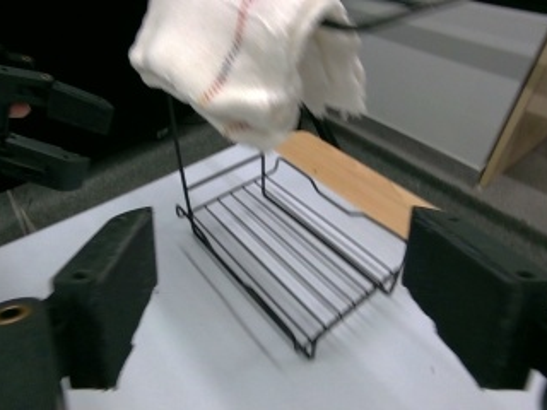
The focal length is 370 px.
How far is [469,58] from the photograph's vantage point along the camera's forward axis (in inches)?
49.64

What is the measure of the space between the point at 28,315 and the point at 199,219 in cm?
39.1

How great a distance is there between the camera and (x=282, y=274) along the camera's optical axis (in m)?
0.388

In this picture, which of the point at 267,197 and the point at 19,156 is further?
the point at 267,197

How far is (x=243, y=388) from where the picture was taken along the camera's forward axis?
30.2 centimetres

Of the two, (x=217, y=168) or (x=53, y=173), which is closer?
(x=53, y=173)

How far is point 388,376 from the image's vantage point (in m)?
0.312

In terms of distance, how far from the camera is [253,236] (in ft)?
1.399

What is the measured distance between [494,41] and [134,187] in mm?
1361

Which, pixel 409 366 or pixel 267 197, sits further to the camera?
pixel 267 197

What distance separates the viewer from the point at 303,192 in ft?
1.592

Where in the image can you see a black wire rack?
[296,257]

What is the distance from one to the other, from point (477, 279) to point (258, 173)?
1.473ft

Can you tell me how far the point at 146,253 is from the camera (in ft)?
0.285

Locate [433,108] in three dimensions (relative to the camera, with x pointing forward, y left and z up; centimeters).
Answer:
(143.6, -59.7, 36.3)

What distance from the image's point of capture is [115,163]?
1.612 meters

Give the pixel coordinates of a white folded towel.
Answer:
[245,58]

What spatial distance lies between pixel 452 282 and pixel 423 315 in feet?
0.998

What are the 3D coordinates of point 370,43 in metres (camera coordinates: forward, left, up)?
(1.515, -0.384, 0.648)
